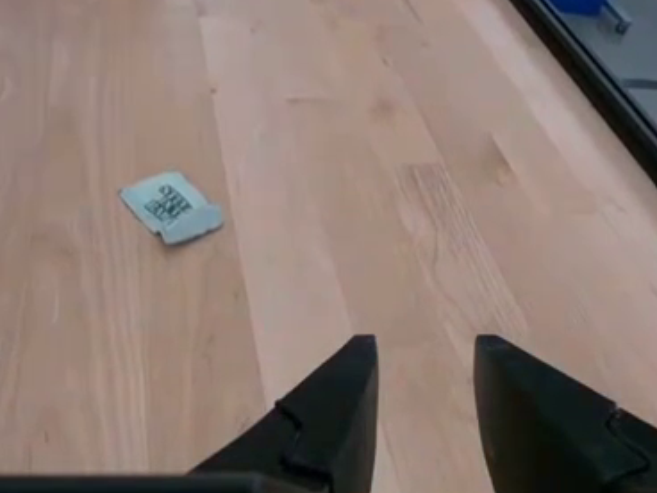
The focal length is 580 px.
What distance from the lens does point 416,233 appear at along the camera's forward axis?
1.061 ft

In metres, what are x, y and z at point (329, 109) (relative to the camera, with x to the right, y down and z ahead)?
(0.001, -0.090, 0.384)

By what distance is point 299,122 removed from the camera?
14.55 inches

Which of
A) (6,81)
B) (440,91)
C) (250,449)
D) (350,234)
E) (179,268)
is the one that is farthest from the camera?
(440,91)

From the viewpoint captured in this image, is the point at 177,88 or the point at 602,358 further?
the point at 177,88

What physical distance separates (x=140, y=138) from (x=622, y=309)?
0.944 feet

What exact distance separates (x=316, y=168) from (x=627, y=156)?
24.4 centimetres

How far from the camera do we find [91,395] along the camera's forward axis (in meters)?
0.232

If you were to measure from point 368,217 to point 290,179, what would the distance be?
0.164 ft

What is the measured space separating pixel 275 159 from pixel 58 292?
140mm

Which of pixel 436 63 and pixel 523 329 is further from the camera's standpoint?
pixel 436 63

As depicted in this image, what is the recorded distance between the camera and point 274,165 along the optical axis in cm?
33.9

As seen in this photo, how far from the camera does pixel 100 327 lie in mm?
252

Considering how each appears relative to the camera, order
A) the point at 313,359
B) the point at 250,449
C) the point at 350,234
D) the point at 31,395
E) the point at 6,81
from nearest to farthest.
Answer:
1. the point at 250,449
2. the point at 31,395
3. the point at 313,359
4. the point at 350,234
5. the point at 6,81

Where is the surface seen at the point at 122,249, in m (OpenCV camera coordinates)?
(-0.097, 0.001, 0.281)

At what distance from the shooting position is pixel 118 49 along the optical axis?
38.5 centimetres

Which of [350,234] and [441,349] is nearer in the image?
[441,349]

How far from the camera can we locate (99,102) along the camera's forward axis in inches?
13.67

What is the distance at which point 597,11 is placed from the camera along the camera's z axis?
254.1 cm

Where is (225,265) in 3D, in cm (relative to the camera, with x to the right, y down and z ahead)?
(-4.9, 0.9, 28.5)

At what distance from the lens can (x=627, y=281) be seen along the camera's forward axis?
32.9cm

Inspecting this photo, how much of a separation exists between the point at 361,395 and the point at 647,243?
0.342 meters

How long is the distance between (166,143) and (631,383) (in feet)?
0.922
